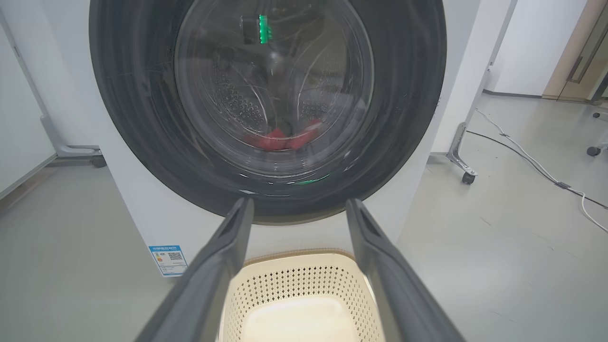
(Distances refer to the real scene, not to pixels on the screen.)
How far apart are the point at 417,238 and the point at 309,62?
0.624 m

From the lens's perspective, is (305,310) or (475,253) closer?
(305,310)

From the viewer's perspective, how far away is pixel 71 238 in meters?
0.622

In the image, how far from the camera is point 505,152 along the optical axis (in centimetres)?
131.2

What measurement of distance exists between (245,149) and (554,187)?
138.0 cm

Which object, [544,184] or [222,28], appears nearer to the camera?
[222,28]

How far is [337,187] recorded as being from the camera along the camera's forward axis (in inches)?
15.88

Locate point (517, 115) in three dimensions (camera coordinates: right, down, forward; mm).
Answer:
(1907, -450, 1993)

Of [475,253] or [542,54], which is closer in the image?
[475,253]

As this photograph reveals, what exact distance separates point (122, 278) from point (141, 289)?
0.211 ft

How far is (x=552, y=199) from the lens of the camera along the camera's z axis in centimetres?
92.8

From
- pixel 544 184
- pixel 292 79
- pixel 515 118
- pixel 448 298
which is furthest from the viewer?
pixel 515 118

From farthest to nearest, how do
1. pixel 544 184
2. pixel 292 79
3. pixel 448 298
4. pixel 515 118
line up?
pixel 515 118 → pixel 544 184 → pixel 448 298 → pixel 292 79

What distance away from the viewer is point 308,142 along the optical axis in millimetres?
442

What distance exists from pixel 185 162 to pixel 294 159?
0.601ft

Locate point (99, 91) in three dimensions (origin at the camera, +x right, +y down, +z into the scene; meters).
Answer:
(-0.278, -0.102, 0.306)

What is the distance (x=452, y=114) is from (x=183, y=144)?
1.088m

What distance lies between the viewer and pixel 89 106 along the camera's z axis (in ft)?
1.030

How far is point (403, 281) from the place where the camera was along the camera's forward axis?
6.0 centimetres

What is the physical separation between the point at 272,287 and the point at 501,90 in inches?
132.82

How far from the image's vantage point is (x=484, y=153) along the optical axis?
1.287 meters

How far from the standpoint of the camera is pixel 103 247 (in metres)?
0.608

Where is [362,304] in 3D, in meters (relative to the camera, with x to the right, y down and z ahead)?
(0.112, 0.262, 0.435)
